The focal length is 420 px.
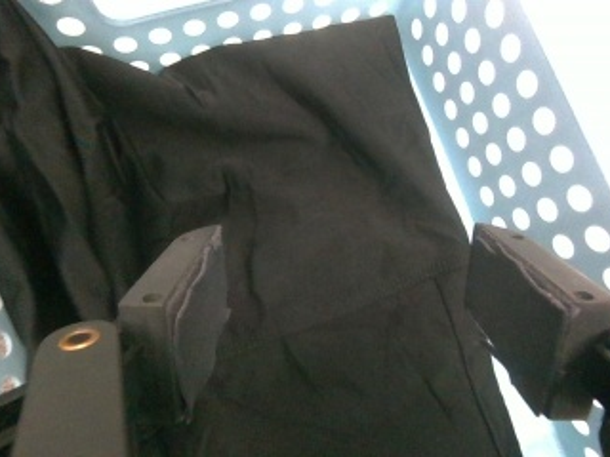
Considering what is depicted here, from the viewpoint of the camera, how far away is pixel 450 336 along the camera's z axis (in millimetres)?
193

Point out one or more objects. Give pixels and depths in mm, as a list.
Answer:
- black garment [304, 191]: 195 mm

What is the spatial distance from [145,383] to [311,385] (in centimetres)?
12.3

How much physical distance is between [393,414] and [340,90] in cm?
15.2

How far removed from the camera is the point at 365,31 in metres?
0.207

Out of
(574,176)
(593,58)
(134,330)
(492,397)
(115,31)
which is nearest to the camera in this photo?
(134,330)

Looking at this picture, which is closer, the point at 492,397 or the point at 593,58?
the point at 492,397

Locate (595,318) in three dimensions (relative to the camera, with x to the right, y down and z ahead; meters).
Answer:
(0.048, 0.015, 0.068)

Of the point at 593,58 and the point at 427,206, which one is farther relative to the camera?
the point at 593,58

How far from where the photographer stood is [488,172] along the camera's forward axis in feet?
0.596

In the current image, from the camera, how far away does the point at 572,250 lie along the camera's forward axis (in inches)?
5.92

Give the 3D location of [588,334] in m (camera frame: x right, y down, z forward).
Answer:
(0.048, 0.018, 0.069)

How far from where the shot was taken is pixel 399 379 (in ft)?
0.613

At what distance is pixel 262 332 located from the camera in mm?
182

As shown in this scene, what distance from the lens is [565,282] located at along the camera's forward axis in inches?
2.91

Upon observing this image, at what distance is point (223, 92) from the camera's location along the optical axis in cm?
18.7

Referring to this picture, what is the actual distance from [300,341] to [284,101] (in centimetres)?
11.1

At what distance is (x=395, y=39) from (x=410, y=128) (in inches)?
1.89
